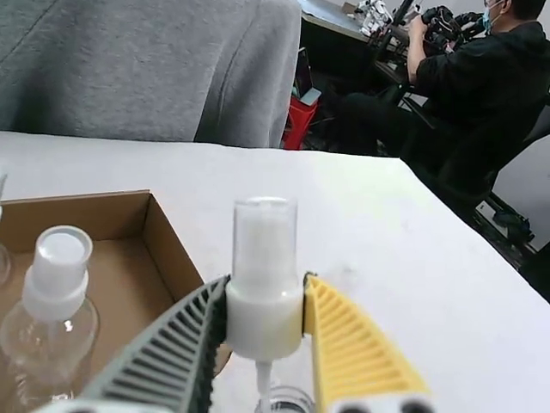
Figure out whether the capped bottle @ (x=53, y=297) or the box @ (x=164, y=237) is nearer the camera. The capped bottle.
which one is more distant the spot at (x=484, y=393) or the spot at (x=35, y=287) The spot at (x=484, y=393).
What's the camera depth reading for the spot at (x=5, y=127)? 431 millimeters.
